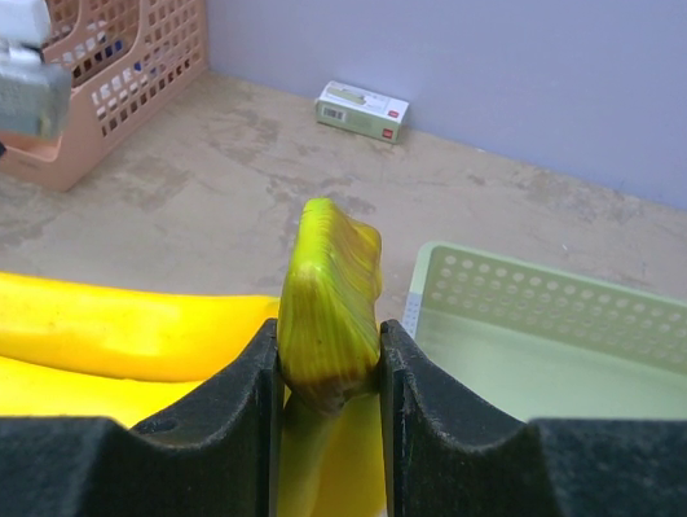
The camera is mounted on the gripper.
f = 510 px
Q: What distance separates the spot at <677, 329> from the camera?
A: about 43.3 centimeters
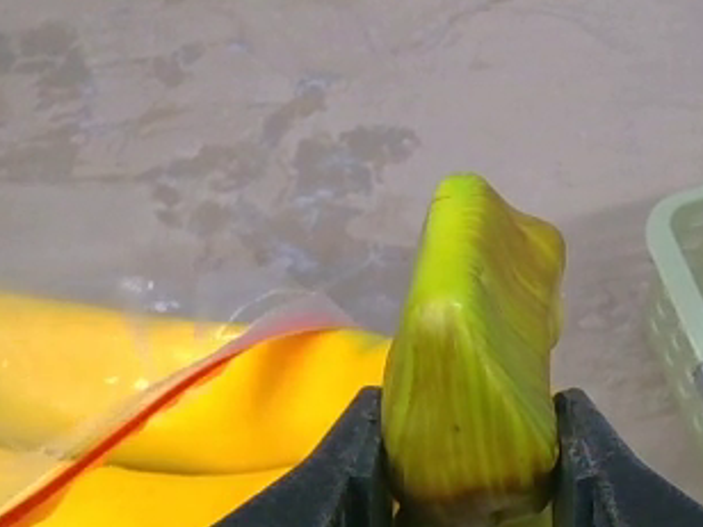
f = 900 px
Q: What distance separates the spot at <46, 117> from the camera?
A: about 46.8 centimeters
